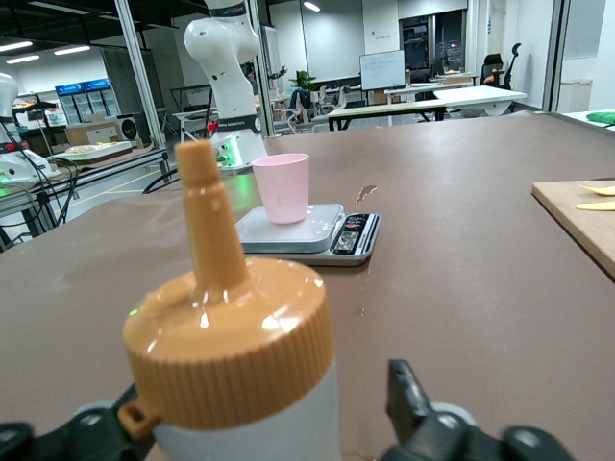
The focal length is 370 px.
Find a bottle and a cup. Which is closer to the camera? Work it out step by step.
Bottle: pixel (232, 348), depth ≈ 7.9 cm
Cup: pixel (282, 178), depth ≈ 46.6 cm
Comparison: 7.9 < 46.6
Answer: bottle
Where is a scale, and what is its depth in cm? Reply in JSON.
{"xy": [332, 237], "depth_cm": 47.1}
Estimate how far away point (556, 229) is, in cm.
47.5
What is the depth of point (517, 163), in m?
0.784
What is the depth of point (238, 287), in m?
0.088
